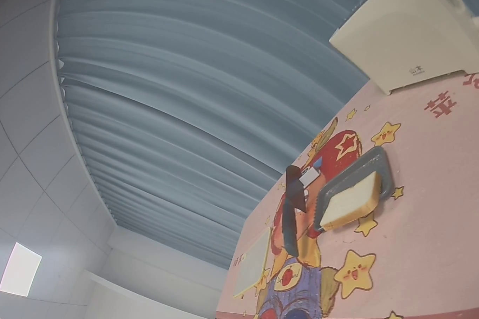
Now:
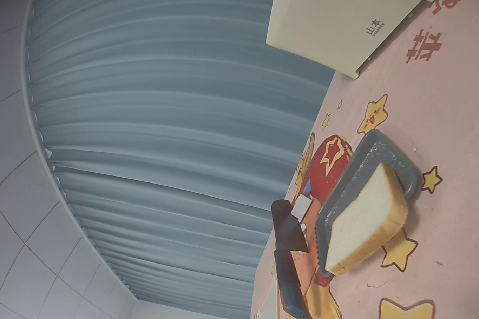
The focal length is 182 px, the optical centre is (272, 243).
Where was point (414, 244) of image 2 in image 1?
[376, 224]
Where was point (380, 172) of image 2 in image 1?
[372, 176]
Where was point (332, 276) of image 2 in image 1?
[322, 231]
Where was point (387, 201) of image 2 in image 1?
[368, 195]
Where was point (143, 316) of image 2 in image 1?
[120, 242]
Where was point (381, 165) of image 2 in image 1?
[375, 172]
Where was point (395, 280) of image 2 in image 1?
[360, 240]
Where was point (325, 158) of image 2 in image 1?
[340, 146]
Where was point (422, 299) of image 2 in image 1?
[370, 253]
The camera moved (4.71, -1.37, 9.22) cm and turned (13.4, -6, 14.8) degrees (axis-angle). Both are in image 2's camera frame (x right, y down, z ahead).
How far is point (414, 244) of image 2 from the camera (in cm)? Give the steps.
In image 1: (376, 224)
Lens distortion: too large to triangulate
Estimated depth: about 11.0 cm
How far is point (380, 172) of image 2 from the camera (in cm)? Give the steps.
In image 1: (372, 176)
Lens distortion: too large to triangulate
Estimated depth: about 13.1 cm
